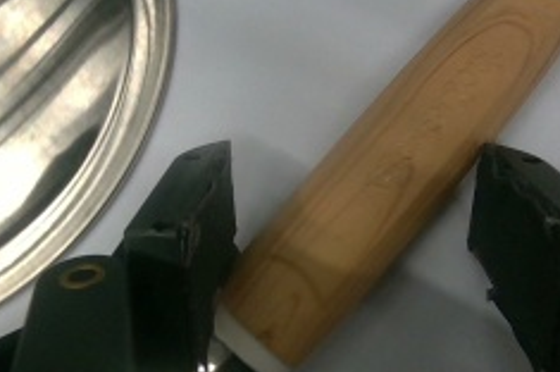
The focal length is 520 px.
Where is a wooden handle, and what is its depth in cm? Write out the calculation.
Position in the image: (389, 175)
Opposite edges: (382, 94), (469, 169)
Size in pixels = √((469 - 382)² + (169 - 94)²) = 115 px
Physical size ≈ 2.2 cm
Distance = focal length × physical size / size in pixels = 520 × 2.2 / 115 = 9.9 cm
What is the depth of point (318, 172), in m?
0.10
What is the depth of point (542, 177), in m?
0.08
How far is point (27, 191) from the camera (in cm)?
11.9
